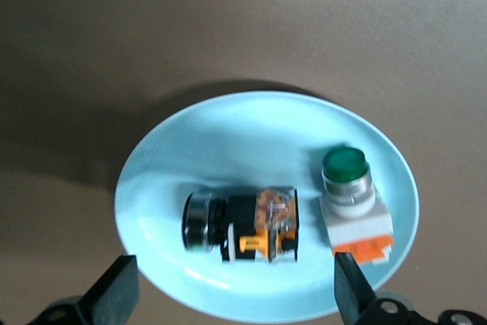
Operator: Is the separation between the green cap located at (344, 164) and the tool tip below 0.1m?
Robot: yes
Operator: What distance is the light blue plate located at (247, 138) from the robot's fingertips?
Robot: roughly 6.8cm
